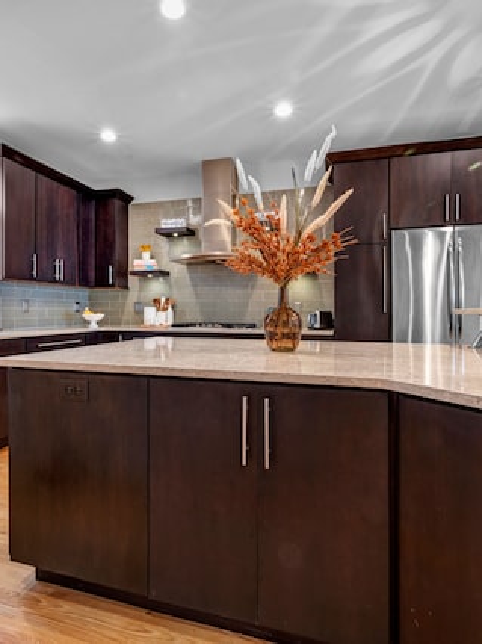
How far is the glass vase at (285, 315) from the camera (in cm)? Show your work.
Edges: (283, 286), (283, 352)
Real size ≈ 28.0 cm
Apparent size = 352 - 286 = 66 px
Focal length ≈ 440 px
Distance from the camera = focal length * real size / apparent size = 440 * 28.0 / 66 = 186.7 cm
